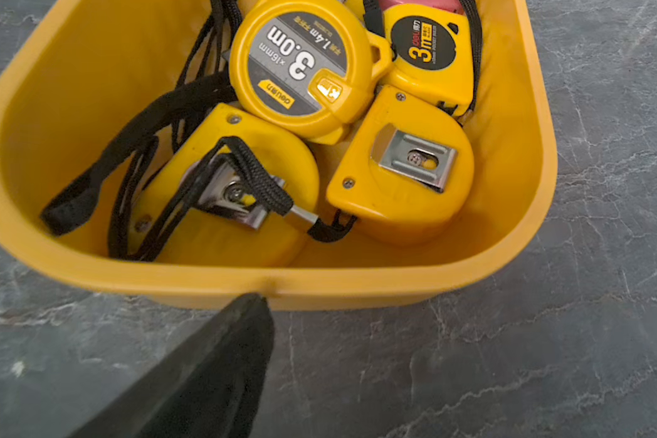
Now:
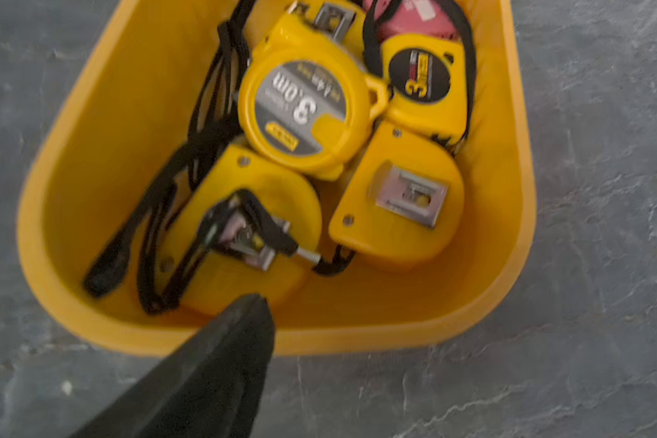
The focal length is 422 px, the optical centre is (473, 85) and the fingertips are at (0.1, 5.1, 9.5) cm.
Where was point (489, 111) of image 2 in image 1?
[497, 79]
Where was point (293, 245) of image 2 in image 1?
[288, 202]
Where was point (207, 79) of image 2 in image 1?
[196, 46]
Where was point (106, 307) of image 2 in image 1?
[69, 240]
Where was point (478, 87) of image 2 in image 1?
[485, 56]
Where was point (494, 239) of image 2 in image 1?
[508, 204]
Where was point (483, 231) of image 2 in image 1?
[495, 198]
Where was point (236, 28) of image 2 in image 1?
out of view
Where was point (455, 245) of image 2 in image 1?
[465, 213]
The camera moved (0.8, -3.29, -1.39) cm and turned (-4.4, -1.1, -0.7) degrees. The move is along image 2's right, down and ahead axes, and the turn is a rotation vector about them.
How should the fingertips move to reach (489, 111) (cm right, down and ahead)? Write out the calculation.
In image 1: (497, 79)
Lens distortion: small
Corrected for the turn = (497, 79) rotated by (4.4, 1.1, 0.7) degrees = (506, 47)
Disparity in y = 47 - 111 = -64 px
Pixels from centre = 47 - 85 = -38 px
Depth = (focal length × move down - pixels from centre × move ahead) / disparity = (422 × (-3.29) - (-38) × (-1.39)) / (-64) = (-1388.38 - 52.82) / (-64) = -1441.2 / (-64) = 22.5 cm
Right of the camera = (x - centre x) × depth / focal length = (489 - 473) × 22.5 / 422 = 0.9 cm
Down from the camera = (y - centre y) × depth / focal length = (111 - 85) × 22.5 / 422 = 1.4 cm
Offset = (right, down, depth) - fingertips = (0.9, 1.4, 22.5) - (0.1, 5.1, 9.5) = (0.8, -3.7, 13.0) cm
Between the fingers? no
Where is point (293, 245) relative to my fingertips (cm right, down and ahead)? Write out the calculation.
In image 1: (288, 202)
Lens distortion: small
Corrected for the turn = (288, 202) rotated by (4.4, 1.1, 0.7) degrees = (300, 165)
Disparity in y = 165 - 245 = -80 px
Pixels from centre = 165 - 85 = 80 px
Depth = (focal length × move down - pixels from centre × move ahead) / disparity = (422 × (-3.29) - 80 × (-1.39)) / (-80) = (-1388.38 - (-111.2)) / (-80) = -1277.18 / (-80) = 16.0 cm
Right of the camera ≈ -6.8 cm
Down from the camera ≈ 5.7 cm
Offset = (right, down, depth) - fingertips = (-6.8, 5.7, 16.0) - (0.1, 5.1, 9.5) = (-6.9, 0.6, 6.5) cm
Between the fingers? no
